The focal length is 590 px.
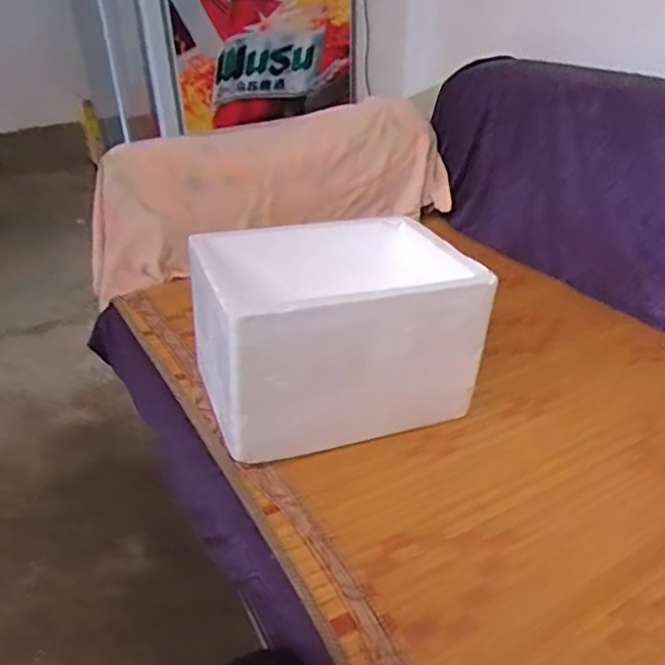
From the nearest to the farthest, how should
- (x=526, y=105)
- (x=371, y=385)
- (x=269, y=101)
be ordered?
1. (x=371, y=385)
2. (x=526, y=105)
3. (x=269, y=101)

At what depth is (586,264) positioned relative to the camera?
110.4 cm

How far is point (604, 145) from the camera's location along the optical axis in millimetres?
1058

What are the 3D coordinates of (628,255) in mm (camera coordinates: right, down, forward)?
(517, -135, 1026)

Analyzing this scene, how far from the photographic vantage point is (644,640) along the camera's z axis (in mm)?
498

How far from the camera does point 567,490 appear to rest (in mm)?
664

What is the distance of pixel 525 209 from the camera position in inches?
47.69

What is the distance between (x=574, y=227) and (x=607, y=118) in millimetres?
199

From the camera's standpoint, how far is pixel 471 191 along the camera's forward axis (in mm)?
1324

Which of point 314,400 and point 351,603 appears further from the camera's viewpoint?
point 314,400

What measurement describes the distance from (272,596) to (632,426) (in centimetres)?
50.3

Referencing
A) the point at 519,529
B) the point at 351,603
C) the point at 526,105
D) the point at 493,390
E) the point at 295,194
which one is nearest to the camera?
the point at 351,603

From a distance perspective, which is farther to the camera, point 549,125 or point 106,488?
point 106,488

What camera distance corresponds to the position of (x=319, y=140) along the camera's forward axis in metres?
1.33

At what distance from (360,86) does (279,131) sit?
1.933 feet

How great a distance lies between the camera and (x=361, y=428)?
0.72m

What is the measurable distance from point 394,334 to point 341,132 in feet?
2.70

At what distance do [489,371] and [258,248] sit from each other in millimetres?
384

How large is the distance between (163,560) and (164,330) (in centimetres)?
46.3

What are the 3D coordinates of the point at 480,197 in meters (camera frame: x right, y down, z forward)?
(0.327, -0.297, 1.298)

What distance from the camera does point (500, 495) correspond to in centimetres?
65.6

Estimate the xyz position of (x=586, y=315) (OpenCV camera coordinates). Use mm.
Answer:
(455, -30, 1050)

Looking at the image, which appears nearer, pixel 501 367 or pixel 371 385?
pixel 371 385
